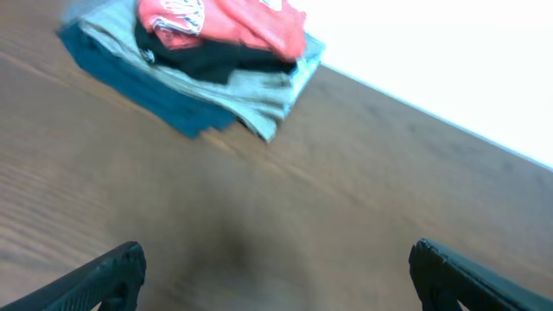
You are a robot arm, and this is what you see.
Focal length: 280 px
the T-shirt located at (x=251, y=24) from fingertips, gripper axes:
left: 0.035 m, then up: 0.066 m, then forward: 0.313 m
